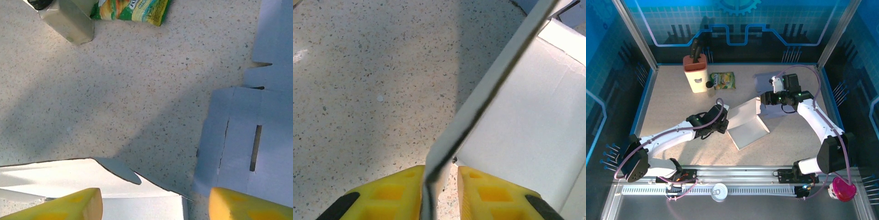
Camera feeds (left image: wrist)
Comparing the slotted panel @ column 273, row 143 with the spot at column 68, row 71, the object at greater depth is the spot at column 68, row 71.
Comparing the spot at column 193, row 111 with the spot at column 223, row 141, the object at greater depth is the spot at column 193, row 111.
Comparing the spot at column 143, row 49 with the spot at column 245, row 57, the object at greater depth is the spot at column 143, row 49.
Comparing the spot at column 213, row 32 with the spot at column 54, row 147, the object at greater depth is the spot at column 54, row 147.
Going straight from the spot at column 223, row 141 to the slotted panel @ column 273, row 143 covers 2.0 inches.
